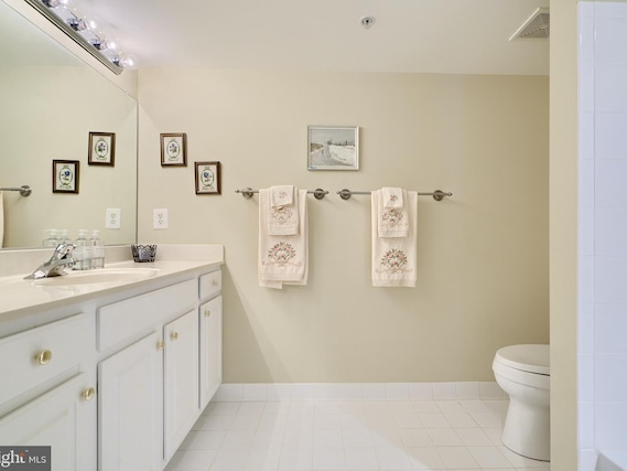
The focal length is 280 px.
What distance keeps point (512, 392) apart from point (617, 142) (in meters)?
1.14

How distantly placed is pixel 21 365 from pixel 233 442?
1144 mm

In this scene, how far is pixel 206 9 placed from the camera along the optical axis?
1.39 metres

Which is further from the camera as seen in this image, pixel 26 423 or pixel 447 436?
pixel 447 436

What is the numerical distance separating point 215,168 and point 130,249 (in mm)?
725

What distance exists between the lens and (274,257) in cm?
177

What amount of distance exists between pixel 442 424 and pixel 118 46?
274 centimetres

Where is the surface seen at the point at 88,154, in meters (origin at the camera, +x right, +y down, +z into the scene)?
(-1.19, -0.43, 1.56)

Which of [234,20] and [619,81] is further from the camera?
[234,20]

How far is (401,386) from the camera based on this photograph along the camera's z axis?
1802mm

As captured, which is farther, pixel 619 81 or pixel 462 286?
pixel 462 286

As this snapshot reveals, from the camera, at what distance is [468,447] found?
4.49ft

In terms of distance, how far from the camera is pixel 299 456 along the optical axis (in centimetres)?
134

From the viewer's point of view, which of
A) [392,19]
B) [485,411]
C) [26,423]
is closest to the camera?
[26,423]

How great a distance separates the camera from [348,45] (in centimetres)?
159

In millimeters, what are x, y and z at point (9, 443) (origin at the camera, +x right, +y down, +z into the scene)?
(-599, 412, 590)

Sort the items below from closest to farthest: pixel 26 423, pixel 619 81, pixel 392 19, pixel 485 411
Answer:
1. pixel 26 423
2. pixel 619 81
3. pixel 392 19
4. pixel 485 411

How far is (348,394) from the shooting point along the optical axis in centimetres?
180

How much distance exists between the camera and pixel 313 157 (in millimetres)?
1822

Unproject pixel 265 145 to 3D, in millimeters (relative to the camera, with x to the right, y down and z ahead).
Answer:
(-307, -584, 1844)

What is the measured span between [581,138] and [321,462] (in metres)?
1.68

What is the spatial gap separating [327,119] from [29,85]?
1418mm

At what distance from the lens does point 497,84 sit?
5.95ft
